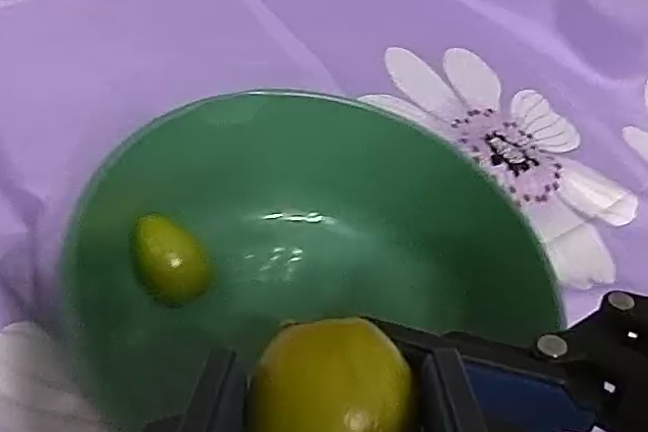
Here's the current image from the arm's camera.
which way does the large yellow-green fruit located at column 330, row 424 need to move to get to the small green fruit located at column 169, row 258? left or right? Left
Toward which side of the frame must the small green fruit located at column 169, row 258 be moved to get to the green bowl located at column 340, row 159? Say left or right. Right
From this view, does the small green fruit located at column 169, row 258 appear wider than 0.07 m? No
Is the green bowl located at column 340, row 159 closer to the camera or farther from it than the large yellow-green fruit located at column 330, row 424? Farther
